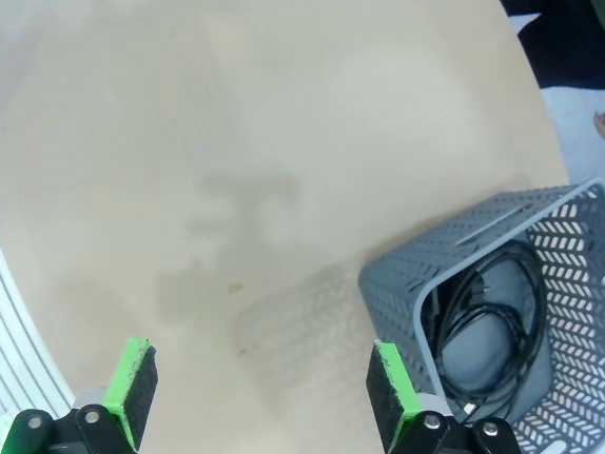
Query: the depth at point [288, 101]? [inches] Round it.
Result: 13 inches
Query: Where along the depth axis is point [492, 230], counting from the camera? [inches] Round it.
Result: 10 inches
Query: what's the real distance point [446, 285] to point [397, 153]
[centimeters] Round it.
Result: 13 centimeters
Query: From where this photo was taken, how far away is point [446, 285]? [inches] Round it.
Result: 13 inches
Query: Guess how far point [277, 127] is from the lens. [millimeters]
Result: 319 millimeters
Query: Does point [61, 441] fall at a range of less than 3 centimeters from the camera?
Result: No
